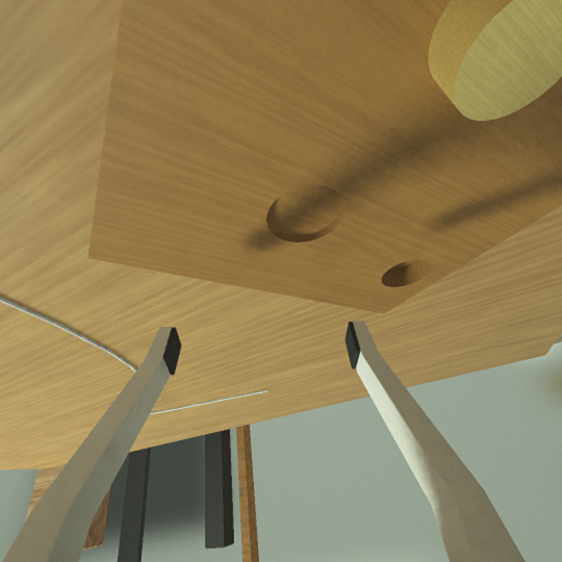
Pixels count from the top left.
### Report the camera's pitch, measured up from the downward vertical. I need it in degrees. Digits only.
58

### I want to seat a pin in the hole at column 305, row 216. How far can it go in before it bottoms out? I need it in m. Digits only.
0.005

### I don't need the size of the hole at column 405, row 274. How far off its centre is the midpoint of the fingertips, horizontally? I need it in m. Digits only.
0.098

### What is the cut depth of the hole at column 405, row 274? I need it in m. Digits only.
0.014

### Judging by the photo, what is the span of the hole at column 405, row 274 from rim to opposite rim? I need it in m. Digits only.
0.030

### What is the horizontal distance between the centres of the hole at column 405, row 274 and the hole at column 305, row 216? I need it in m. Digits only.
0.090

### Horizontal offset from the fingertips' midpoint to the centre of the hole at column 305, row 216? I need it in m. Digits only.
0.037

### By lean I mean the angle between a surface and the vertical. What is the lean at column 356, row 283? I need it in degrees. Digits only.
90

